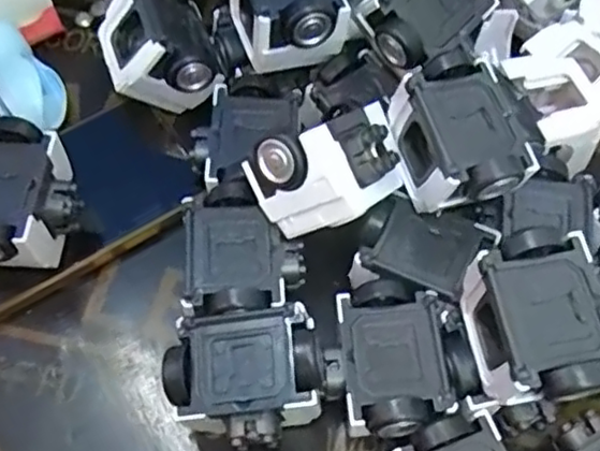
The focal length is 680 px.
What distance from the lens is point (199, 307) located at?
0.28m

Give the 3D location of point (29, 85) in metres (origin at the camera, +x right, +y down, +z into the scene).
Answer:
(-0.139, -0.072, 0.366)

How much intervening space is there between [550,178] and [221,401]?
183 mm

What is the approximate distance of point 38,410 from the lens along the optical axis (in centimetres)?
30.2

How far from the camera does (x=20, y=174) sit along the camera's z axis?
11.98 inches

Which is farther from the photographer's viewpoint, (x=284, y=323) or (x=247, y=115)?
(x=247, y=115)

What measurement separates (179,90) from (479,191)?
0.17 meters

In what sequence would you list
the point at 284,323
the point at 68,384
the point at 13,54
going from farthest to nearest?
the point at 13,54, the point at 68,384, the point at 284,323

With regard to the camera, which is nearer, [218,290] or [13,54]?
[218,290]

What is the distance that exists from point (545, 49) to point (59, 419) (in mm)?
299

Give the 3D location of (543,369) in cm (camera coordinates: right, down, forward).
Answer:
(8.5, 5.0, 23.1)

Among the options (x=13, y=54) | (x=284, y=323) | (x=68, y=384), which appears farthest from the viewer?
(x=13, y=54)

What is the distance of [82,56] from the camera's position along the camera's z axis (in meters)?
0.41

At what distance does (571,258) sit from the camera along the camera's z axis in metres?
0.25

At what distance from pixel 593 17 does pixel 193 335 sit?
27.2 cm

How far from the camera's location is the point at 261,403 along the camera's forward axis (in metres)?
0.26

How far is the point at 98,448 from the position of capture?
29.1 cm

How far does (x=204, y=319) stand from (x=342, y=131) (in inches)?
3.76

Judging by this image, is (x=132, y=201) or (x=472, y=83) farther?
(x=132, y=201)

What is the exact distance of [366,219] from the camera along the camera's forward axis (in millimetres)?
298

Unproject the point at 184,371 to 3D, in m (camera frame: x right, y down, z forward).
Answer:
(-0.046, 0.058, 0.269)

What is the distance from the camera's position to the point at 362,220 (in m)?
0.30
